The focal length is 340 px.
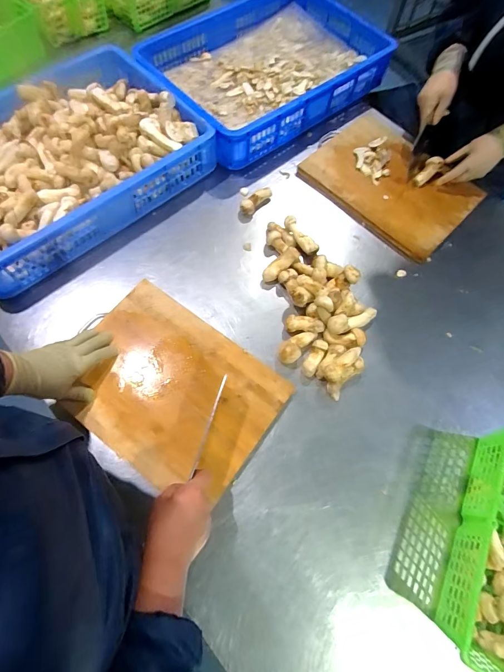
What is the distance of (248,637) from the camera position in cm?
50.5

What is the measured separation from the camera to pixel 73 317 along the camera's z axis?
26.97 inches

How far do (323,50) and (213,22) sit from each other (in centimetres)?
33.3

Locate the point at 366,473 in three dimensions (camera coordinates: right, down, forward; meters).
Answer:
(0.202, 0.242, 0.599)

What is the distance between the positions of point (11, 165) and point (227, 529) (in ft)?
2.703

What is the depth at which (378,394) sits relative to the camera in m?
0.666

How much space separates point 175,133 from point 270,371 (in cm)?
57.5

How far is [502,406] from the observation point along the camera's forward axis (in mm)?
647

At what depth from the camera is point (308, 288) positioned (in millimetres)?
671

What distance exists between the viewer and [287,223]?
0.744 metres

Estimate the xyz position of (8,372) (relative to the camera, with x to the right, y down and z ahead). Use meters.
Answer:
(-0.341, 0.052, 0.475)

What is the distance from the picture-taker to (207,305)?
0.714 metres

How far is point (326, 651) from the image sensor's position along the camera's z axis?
1.617ft

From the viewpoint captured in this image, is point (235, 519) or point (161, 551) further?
point (235, 519)

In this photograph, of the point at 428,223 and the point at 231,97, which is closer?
the point at 428,223

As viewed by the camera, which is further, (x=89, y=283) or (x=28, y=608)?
(x=89, y=283)

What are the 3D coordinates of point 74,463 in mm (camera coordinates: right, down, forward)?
(-139, 100, 267)

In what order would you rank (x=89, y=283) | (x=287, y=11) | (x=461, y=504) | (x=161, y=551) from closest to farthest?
(x=161, y=551), (x=461, y=504), (x=89, y=283), (x=287, y=11)

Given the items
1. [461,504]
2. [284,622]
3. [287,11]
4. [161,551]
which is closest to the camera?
[161,551]

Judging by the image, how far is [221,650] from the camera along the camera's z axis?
49.9 cm

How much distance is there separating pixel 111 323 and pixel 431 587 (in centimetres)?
70.4

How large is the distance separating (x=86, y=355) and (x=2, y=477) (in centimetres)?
43.7

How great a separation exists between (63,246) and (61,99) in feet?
1.382
